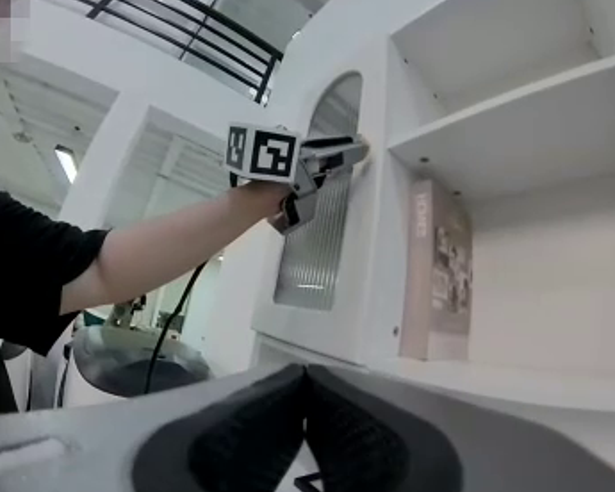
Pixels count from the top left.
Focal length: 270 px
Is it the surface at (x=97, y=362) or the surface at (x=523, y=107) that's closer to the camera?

The surface at (x=523, y=107)

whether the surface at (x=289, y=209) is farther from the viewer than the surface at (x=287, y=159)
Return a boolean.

True

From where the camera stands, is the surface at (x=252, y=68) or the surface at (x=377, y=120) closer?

The surface at (x=377, y=120)

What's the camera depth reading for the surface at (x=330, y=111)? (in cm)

56.9 cm

